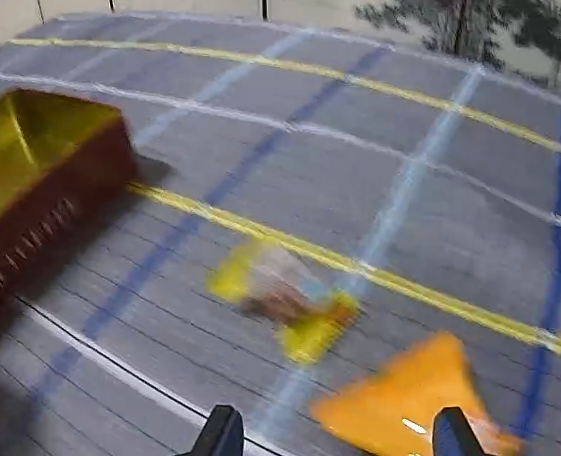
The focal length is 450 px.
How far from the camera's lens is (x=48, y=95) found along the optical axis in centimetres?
32.7

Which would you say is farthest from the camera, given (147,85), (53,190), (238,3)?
(238,3)

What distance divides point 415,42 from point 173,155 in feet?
2.52

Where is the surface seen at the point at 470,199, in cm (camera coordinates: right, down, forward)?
(12.2, -2.1, 27.7)

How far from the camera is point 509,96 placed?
397mm

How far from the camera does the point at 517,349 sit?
194mm

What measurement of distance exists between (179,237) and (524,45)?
0.85 meters

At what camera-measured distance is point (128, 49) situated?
1.694ft

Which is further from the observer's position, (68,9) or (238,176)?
(68,9)

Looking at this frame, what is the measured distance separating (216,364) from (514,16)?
0.89 metres

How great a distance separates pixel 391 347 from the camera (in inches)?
7.90

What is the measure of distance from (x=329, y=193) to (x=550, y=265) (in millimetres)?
144

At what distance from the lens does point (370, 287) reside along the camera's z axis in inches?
8.95

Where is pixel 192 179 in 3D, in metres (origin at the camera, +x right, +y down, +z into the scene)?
(-0.060, -0.034, 0.303)

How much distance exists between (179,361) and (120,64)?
0.40 meters

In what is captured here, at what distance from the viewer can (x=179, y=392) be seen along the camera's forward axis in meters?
0.19

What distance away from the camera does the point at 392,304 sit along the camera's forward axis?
0.720 ft

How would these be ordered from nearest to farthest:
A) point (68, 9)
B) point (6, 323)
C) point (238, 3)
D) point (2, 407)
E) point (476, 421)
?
point (476, 421) → point (2, 407) → point (6, 323) → point (238, 3) → point (68, 9)

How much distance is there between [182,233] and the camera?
26.3 cm

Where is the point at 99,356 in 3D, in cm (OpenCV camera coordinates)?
(-9.0, 5.9, 20.3)

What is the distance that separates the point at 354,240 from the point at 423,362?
0.327ft

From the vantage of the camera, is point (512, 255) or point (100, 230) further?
point (100, 230)

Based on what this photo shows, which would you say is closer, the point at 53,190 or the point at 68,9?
the point at 53,190
